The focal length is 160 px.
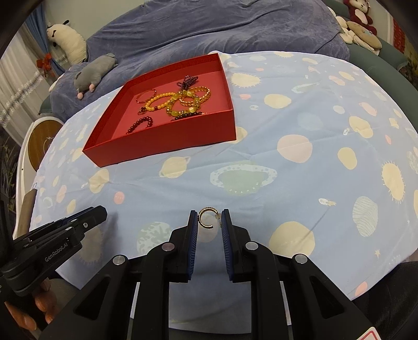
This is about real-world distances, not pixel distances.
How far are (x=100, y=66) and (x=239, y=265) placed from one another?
4.534 ft

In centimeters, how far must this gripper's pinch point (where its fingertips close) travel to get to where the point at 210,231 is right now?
3.0

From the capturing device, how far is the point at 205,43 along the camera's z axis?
68.0cm

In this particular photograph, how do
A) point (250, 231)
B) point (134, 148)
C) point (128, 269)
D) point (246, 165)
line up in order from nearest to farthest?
point (128, 269), point (250, 231), point (246, 165), point (134, 148)

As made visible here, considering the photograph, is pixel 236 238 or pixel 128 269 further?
pixel 236 238

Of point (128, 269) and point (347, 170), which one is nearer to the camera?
point (128, 269)

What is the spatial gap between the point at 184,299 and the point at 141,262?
3.59 inches

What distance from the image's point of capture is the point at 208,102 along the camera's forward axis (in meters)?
0.261

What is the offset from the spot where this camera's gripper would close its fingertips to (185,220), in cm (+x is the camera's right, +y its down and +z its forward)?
(-2.7, 1.0, 3.6)

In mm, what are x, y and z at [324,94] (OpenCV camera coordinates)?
(218, -155, 221)

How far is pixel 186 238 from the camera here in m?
0.089

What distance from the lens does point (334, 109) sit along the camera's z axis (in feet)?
0.650

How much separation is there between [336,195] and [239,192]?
0.113 m

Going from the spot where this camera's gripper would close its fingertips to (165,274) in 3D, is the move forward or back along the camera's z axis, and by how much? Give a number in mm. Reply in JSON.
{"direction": "back", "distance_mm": 67}

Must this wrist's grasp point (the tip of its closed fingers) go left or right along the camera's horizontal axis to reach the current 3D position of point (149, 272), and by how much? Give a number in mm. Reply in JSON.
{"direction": "left", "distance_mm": 28}

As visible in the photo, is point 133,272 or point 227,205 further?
point 227,205

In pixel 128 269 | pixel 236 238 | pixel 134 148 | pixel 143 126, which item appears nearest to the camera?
pixel 128 269

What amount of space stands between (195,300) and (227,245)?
3.48 inches

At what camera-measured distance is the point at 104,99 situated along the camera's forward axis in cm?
44.8

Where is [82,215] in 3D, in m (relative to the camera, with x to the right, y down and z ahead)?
(-0.130, 0.040, 0.125)

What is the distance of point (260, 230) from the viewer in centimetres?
14.3

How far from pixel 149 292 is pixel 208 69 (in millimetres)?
402

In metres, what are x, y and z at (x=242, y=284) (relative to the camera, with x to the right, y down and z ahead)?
(0.030, 0.098, 0.120)

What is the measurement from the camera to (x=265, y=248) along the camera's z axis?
0.247 feet

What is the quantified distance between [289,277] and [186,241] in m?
0.060

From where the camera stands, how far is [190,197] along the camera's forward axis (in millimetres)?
178

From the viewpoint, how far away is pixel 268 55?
0.348 meters
